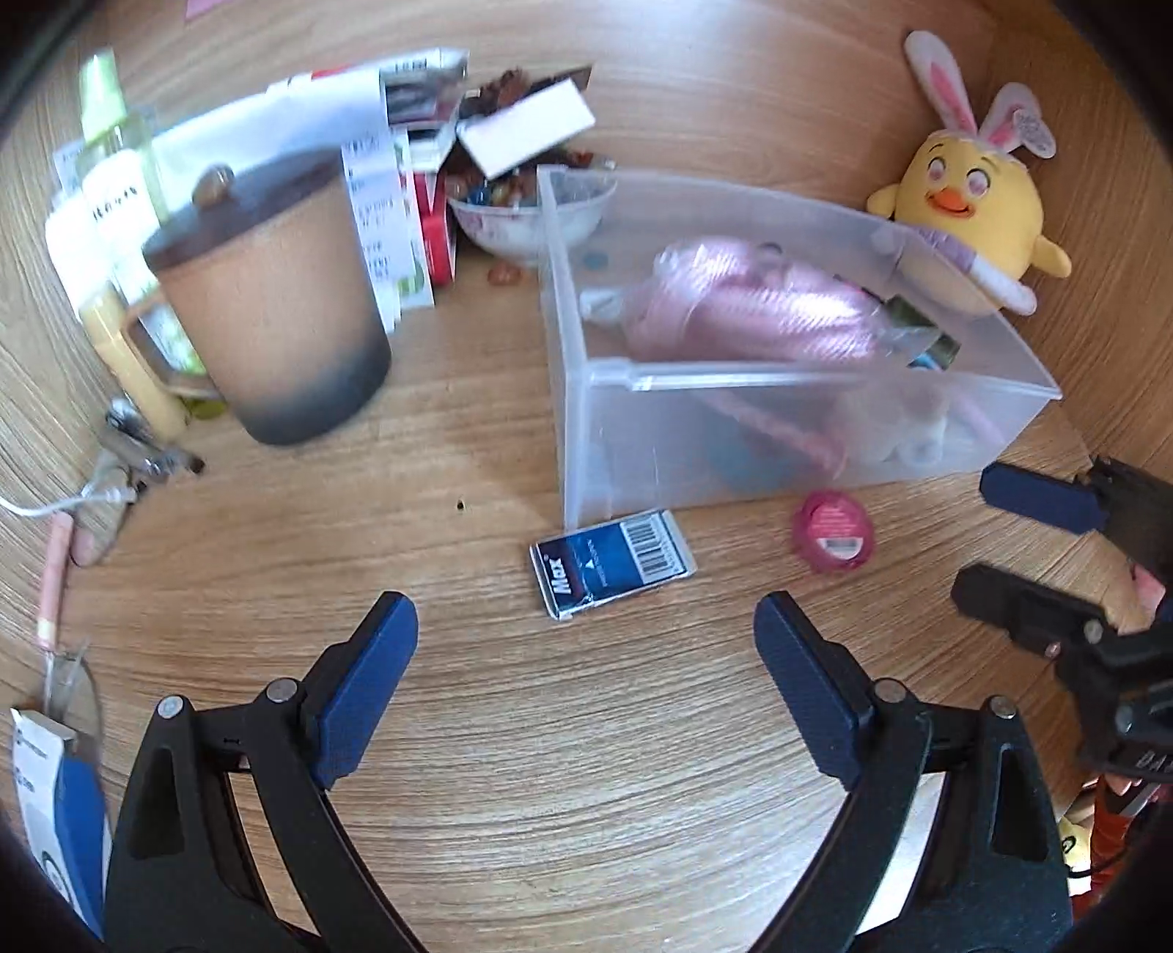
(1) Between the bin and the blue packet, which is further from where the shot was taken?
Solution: The blue packet
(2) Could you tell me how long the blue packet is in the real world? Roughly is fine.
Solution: 5 centimeters
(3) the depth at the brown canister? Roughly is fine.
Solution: 12 centimeters
